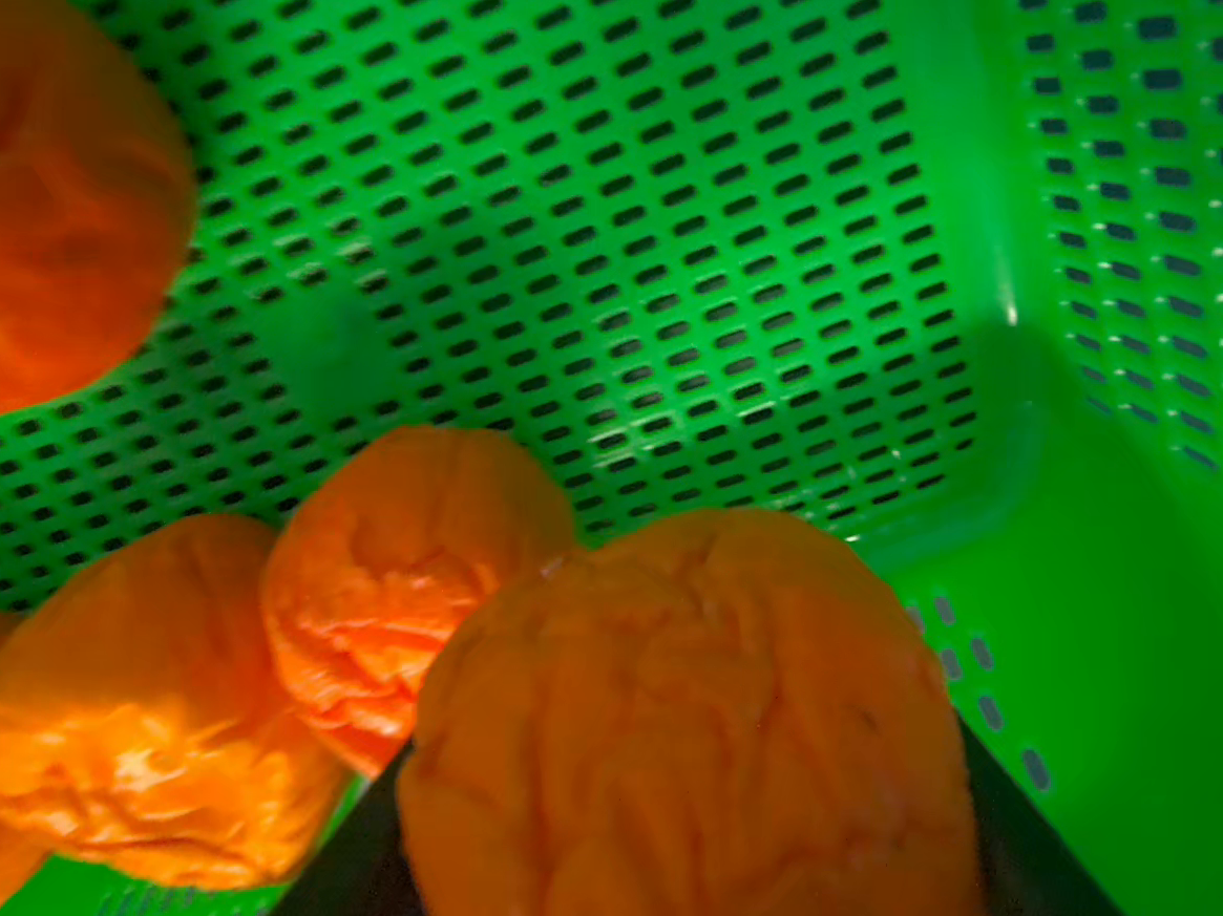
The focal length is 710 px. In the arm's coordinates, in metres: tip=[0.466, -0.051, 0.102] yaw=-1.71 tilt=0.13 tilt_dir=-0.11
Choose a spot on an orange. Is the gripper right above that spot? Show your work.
Orange: pixel (688, 801)
Spot straight below the gripper: (678, 458)
Error right in the picture ≈ 0.002 m
Error up in the picture ≈ 0.023 m, after correcting for the viewing angle (in raw pixels, the point is below the landing spot)
Picture right, in the arm's axes = (cos(yaw), sin(yaw)) = (cos(-1.71), sin(-1.71)) = (-0.139, -0.990)
Picture up, in the arm's axes = (-sin(yaw), cos(yaw)) = (0.990, -0.139)
Move = error right * picture right + error up * picture up = 0.002 * (-0.139, -0.990) + 0.023 * (0.990, -0.139) = (0.022, -0.005) m
New position = tip + move = (0.466, -0.051) + (0.022, -0.005) = (0.488, -0.056) m
Length of the move = sqrt(0.022^2 + (-0.005)^2) = 0.023 m
Lined up (within 0.02 m)? 0.023 >= 0.02, so no
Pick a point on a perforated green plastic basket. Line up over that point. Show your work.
Perforated green plastic basket: pixel (1010, 167)
Spot straight below the gripper: (678, 458)
Error right in the picture ≈ 0.069 m
Error up in the picture ≈ 0.066 m
Picture right, in the arm's axes = (cos(yaw), sin(yaw)) = (cos(-1.71), sin(-1.71)) = (-0.139, -0.990)
Picture up, in the arm's axes = (-sin(yaw), cos(yaw)) = (0.990, -0.139)
Move = error right * picture right + error up * picture up = 0.069 * (-0.139, -0.990) + 0.066 * (0.990, -0.139) = (0.056, -0.077) m
New position = tip + move = (0.466, -0.051) + (0.056, -0.077) = (0.522, -0.128) m
Length of the move = sqrt(0.056^2 + (-0.077)^2) = 0.095 m
Lined up before the move (within 0.02 m)? 0.095 >= 0.02, so no
